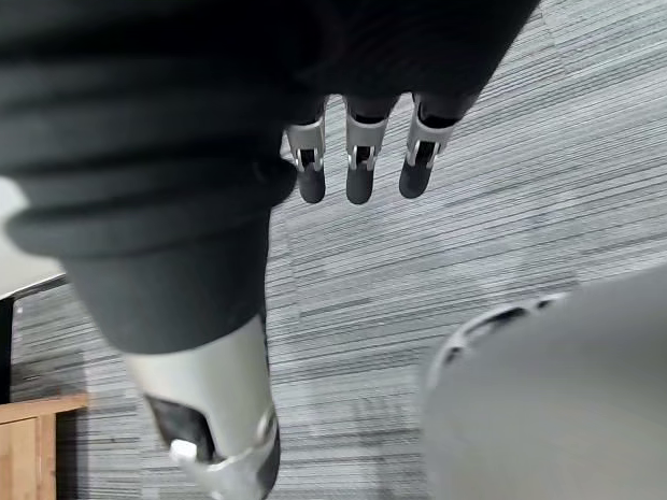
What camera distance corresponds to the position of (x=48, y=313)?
77.6 centimetres

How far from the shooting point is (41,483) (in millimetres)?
627

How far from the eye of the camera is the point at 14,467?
1.968ft

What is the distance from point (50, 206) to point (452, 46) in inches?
2.89

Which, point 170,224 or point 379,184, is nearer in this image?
point 170,224

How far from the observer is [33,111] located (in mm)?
41

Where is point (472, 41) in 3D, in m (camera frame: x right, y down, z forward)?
(0.027, -0.040, 0.064)

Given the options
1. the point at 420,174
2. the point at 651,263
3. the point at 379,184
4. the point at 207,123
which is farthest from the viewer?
the point at 379,184

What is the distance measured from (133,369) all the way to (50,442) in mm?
929

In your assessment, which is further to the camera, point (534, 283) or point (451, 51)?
point (534, 283)

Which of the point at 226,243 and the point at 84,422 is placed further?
the point at 84,422

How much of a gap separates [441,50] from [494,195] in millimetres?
450

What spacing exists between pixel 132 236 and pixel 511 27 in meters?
0.080

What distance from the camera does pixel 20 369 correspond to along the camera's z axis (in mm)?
778

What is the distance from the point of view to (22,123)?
4.1cm

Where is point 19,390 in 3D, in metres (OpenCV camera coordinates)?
(-0.781, 0.351, 0.763)

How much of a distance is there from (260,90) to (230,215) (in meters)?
0.020

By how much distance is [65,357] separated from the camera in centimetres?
72.4

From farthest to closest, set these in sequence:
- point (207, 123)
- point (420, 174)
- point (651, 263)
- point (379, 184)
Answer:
point (379, 184) > point (651, 263) > point (420, 174) > point (207, 123)

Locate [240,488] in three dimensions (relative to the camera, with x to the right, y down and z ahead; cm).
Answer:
(-2.1, 5.3, 7.0)

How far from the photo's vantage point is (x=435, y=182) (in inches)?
19.48

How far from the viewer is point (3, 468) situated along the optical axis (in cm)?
58.3

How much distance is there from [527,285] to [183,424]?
0.462 m
